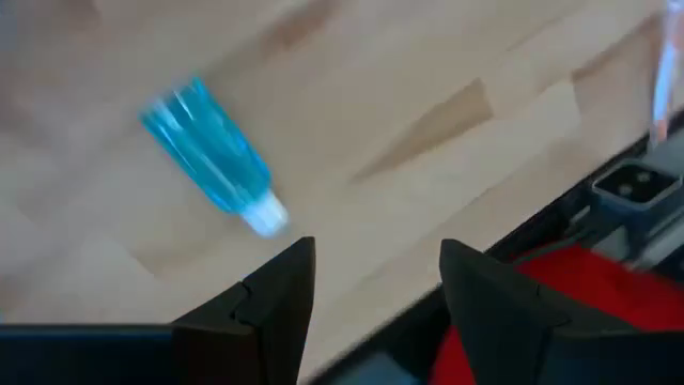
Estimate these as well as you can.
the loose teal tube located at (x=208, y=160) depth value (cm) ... 19
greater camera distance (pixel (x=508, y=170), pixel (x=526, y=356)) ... pixel (x=508, y=170)
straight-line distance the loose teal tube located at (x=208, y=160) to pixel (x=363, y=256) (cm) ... 13
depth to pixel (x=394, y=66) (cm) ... 22
